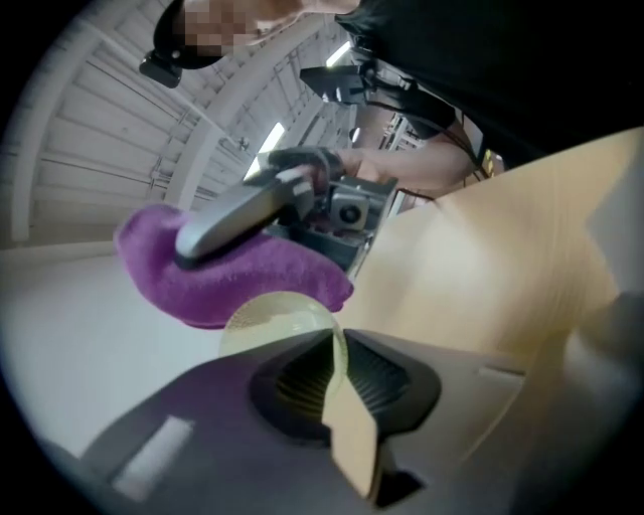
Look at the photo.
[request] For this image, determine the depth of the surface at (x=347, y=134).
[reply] about 405.3 centimetres
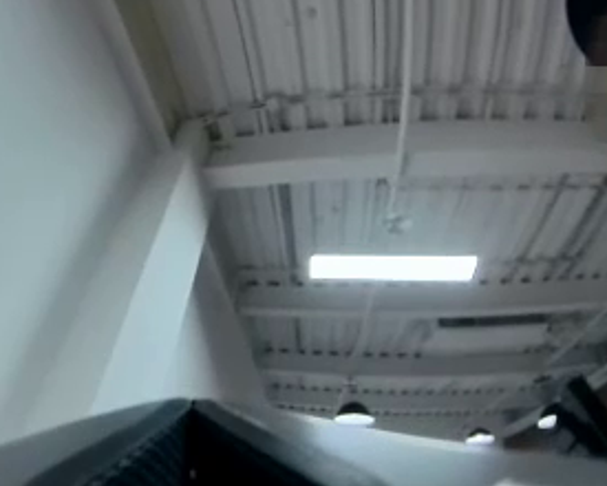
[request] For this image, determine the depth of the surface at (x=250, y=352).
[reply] about 392.7 centimetres
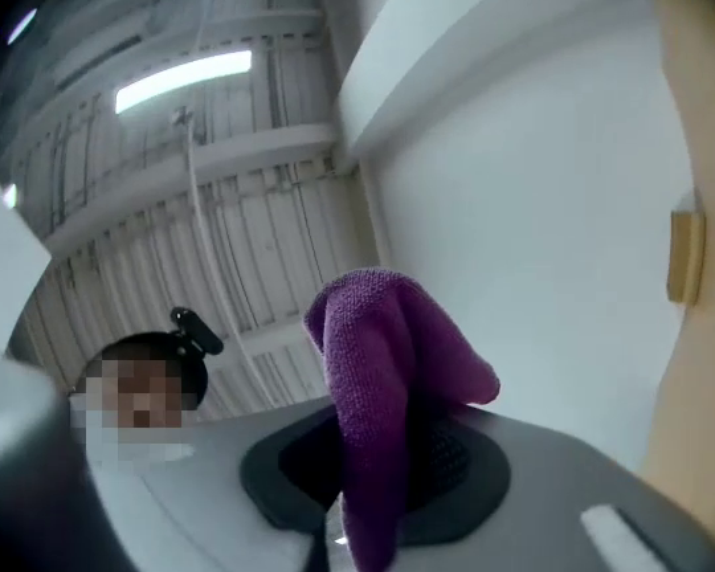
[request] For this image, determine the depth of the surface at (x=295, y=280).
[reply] about 183.0 centimetres
